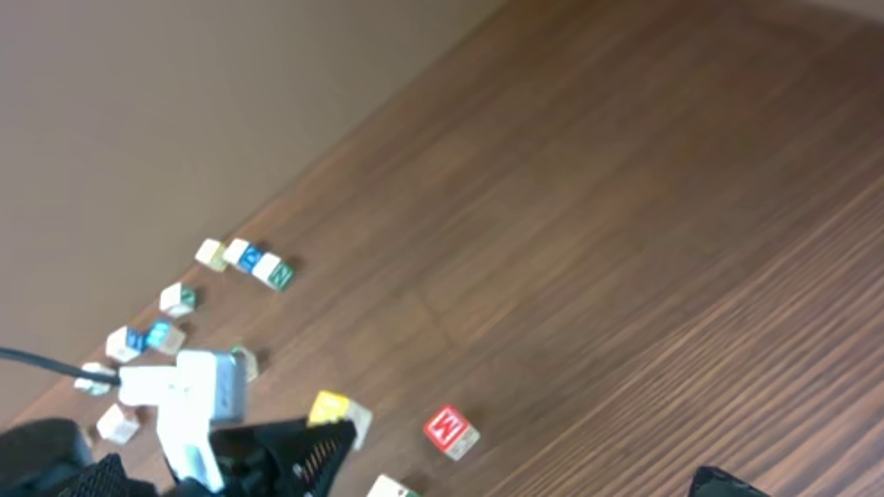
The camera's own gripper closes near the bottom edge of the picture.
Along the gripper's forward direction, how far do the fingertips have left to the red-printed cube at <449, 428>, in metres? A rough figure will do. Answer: 0.32 metres.
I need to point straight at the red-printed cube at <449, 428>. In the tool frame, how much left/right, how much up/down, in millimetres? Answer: 34 millimetres to the right, 239 millimetres down.
